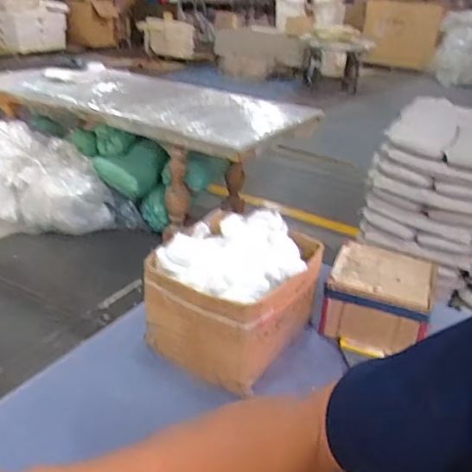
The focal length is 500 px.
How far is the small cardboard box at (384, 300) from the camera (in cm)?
110.9
